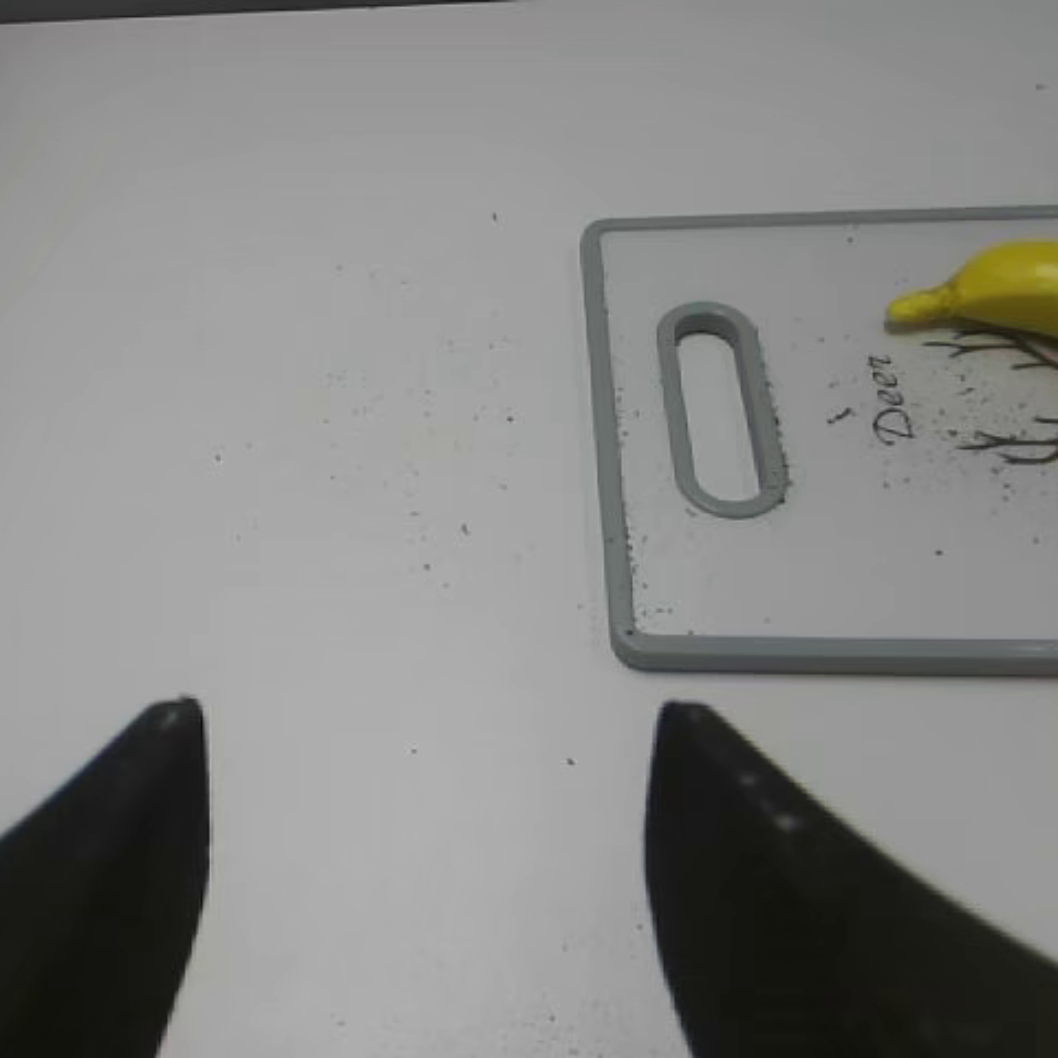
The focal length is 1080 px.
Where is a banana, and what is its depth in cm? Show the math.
Pixel: (1045, 287)
Edge pixels: (997, 328), (1010, 243)
Span in pixels = sqrt((1010 - 997)^2 + (328 - 243)^2) = 86 px
True span: about 3.4 cm
Depth = focal length * true span / span in pixels = 1080 * 3.4 / 86 = 42.7 cm
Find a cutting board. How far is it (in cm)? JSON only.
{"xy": [829, 501], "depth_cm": 39.8}
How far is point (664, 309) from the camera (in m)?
0.466
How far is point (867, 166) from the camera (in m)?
0.514
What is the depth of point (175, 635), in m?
0.388
